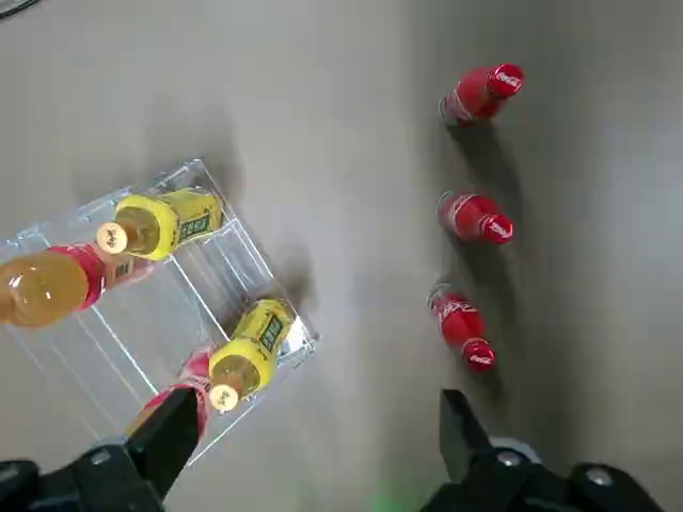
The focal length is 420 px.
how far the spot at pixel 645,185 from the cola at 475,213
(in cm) My estimate is 28.9 cm.
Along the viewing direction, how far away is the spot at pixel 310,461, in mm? Approximately 672 mm.
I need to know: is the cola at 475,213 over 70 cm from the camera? No
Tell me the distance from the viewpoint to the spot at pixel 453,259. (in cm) Approximately 58.0 cm.
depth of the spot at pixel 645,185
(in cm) That's 54.2 cm.
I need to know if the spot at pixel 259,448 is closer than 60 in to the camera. Yes
